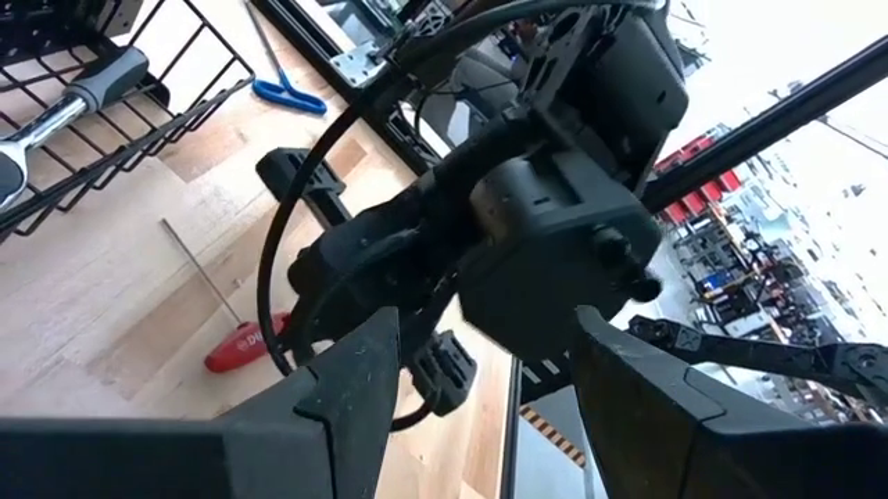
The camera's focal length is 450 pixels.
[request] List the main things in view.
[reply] Gripper fingers, black robot arm, cables, wire basket, hand tools, wooden worktop, red bins
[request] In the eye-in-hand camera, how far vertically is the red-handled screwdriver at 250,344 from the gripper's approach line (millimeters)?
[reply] The red-handled screwdriver at 250,344 is 112 mm down.
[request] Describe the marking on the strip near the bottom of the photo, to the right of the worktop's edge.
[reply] Diagonal orange and black stripes
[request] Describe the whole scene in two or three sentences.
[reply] A tilted view past two dark gripper fingers shows another black robot arm with cables above a light wooden worktop. Hand tools lie on the worktop, and a black wire basket holding a tool is at the upper left. In the background is a bright, cluttered workshop with red bins and shelves of equipment.
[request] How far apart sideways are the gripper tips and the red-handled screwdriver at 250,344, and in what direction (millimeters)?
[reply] Estimate: 149 mm left.
